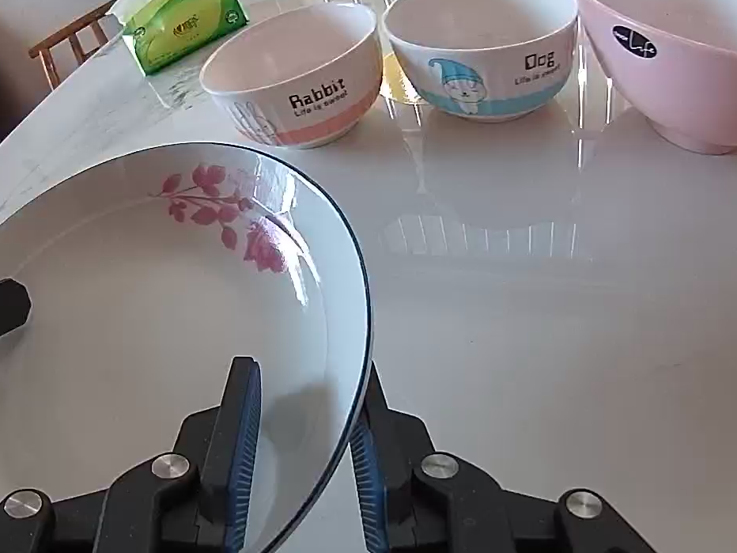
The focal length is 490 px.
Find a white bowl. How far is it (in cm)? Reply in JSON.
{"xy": [293, 81], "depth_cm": 24.2}
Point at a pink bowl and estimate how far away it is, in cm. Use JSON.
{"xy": [671, 55], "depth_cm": 14.0}
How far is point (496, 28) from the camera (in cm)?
27.5
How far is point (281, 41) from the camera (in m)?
0.322
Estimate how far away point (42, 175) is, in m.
0.454
